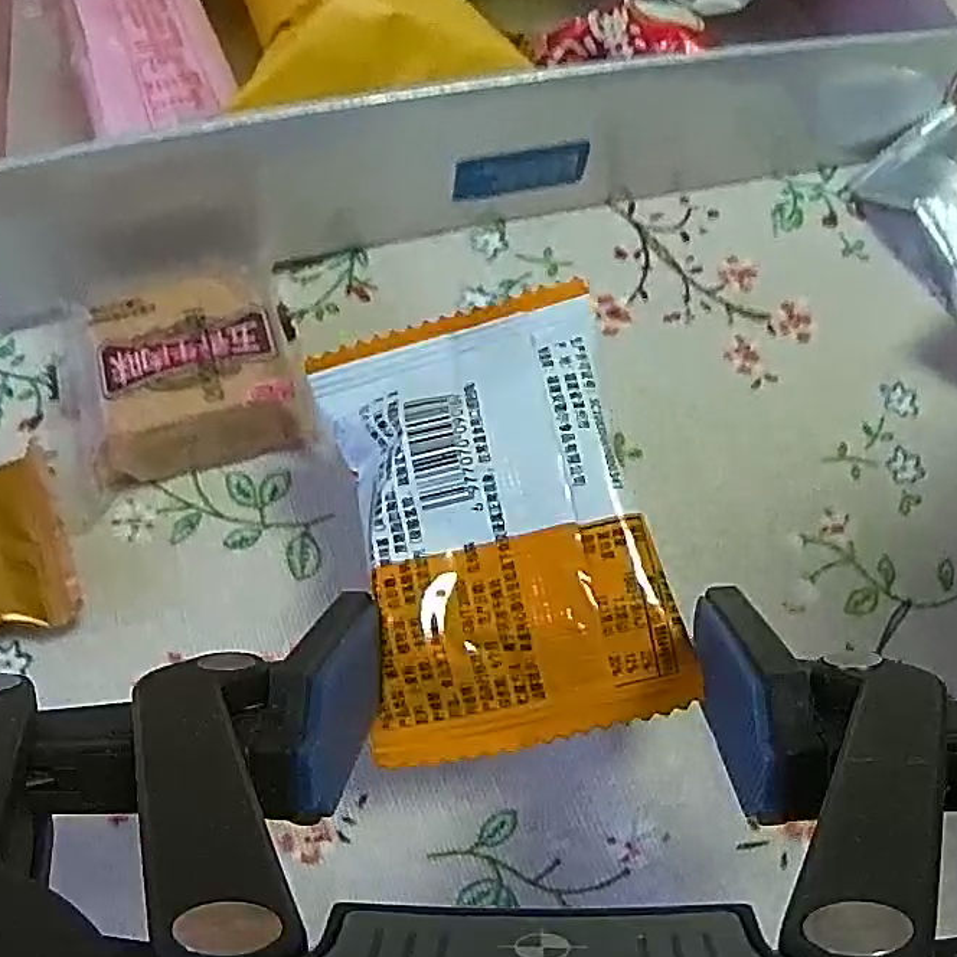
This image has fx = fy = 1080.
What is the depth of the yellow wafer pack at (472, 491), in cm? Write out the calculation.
Actual span: about 6.6 cm
Edge pixels: (424, 324), (545, 741)
Span in the image = sqrt((545 - 424)^2 + (741 - 324)^2) = 434 px
Depth = focal length * actual span / span in the image = 1080 * 6.6 / 434 = 16.4 cm
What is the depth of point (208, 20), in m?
0.25
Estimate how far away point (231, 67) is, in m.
0.26
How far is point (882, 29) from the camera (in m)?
0.28
